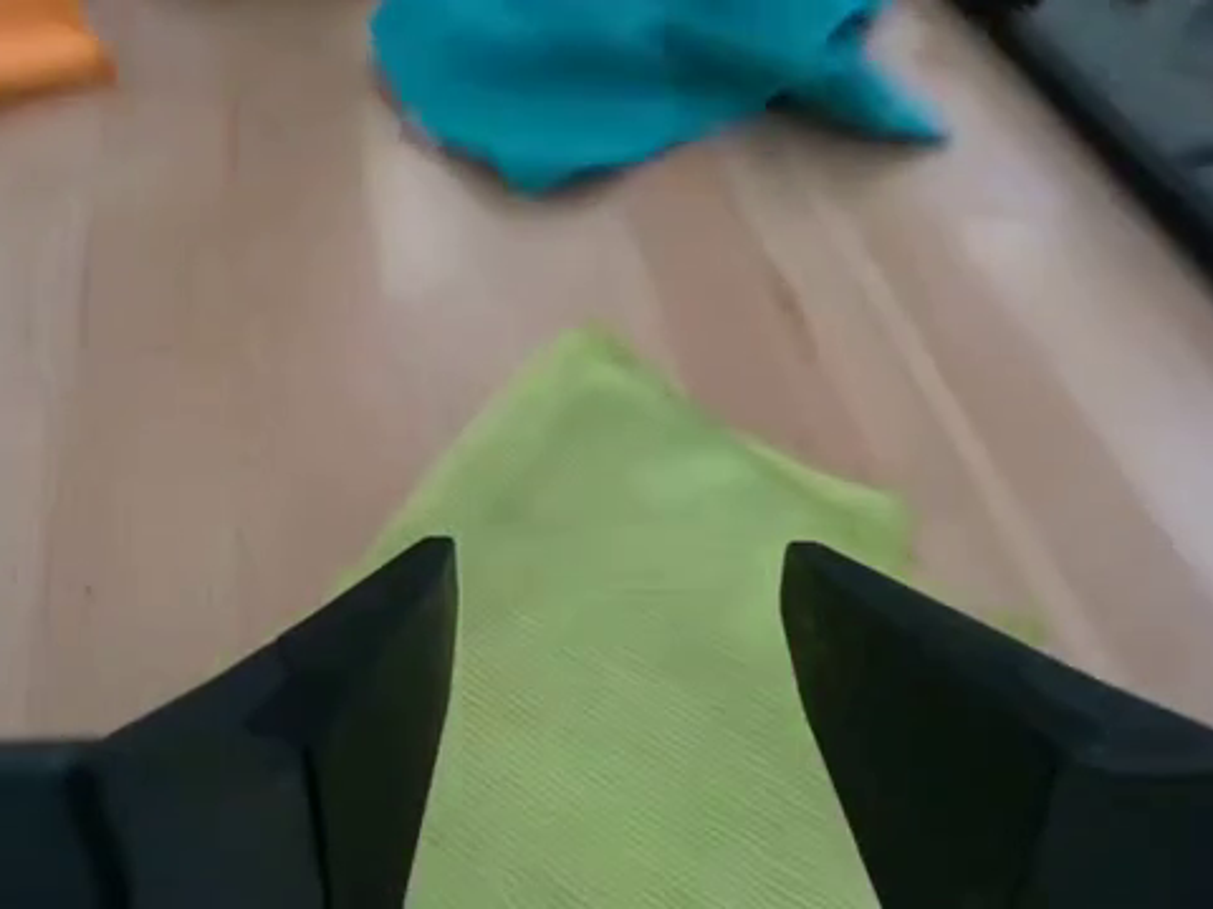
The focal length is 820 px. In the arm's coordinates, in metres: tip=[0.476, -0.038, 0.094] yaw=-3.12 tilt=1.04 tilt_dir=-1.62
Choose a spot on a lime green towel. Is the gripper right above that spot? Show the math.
Lime green towel: at (630, 791)
Where the gripper would land: (531, 816)
Offset right in the image: about 0.024 m
Offset up in the image: about 0.006 m
Image right, in the arm's axes = (cos(yaw), sin(yaw)) = (cos(-3.12), sin(-3.12)) = (-1.000, -0.022)
Image up, in the arm's axes = (-sin(yaw), cos(yaw)) = (0.022, -1.000)
Move = offset right * image right + offset up * image up = 0.024 * (-1.000, -0.022) + 0.006 * (0.022, -1.000) = (-0.024, -0.007) m
Goal = tip + move = (0.476, -0.038) + (-0.024, -0.007) = (0.452, -0.045) m
Distance to move = sqrt((-0.024)^2 + (-0.007)^2) = 0.025 m
Lined up (within 0.02 m)? 0.025 >= 0.02, so no
